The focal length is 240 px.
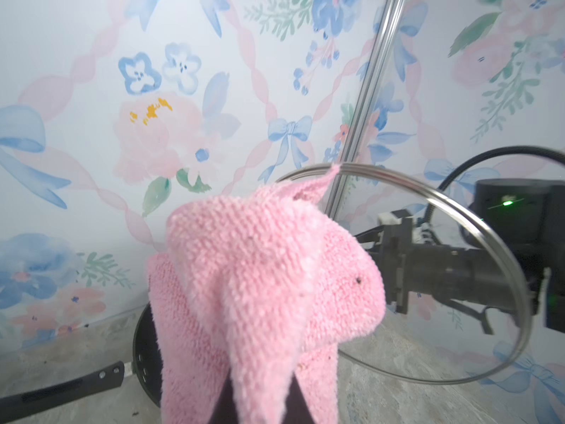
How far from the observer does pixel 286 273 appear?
0.217 feet

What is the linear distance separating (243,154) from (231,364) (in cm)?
54.1

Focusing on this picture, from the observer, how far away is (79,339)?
1.429 feet

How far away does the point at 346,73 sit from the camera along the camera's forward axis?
2.194 feet

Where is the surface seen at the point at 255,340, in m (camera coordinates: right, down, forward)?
(-0.007, 0.031, 0.060)

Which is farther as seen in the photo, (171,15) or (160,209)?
(160,209)

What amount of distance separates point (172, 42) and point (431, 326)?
2.882 feet

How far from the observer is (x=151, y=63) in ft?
1.252

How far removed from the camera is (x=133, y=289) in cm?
52.2

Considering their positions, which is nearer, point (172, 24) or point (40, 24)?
point (40, 24)

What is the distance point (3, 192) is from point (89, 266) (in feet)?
0.592

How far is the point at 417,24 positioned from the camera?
62.6 centimetres

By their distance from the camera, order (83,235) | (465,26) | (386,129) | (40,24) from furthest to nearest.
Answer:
(386,129)
(465,26)
(83,235)
(40,24)

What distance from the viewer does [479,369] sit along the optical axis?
24.47 inches

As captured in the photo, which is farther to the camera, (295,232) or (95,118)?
(95,118)

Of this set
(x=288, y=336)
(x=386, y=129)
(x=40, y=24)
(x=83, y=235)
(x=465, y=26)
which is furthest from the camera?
(x=386, y=129)

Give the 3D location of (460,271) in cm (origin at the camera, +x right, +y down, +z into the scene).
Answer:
(18.4, 5.9, 26.4)

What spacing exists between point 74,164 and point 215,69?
0.297 meters

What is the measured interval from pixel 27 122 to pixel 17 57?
7.7cm

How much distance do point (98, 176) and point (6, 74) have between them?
16.1 cm

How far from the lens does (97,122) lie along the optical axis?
0.364m

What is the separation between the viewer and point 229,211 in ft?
0.232

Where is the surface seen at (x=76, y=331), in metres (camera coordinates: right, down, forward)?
(-0.430, 0.235, 0.451)
